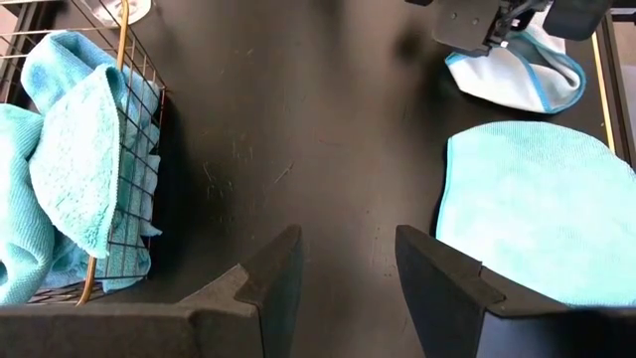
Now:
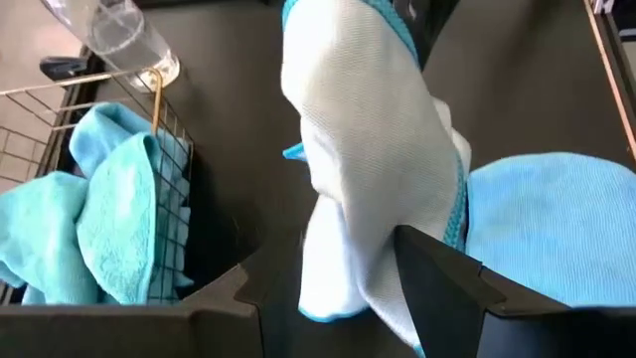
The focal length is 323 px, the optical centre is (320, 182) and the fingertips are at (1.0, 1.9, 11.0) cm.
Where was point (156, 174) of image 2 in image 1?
[121, 113]
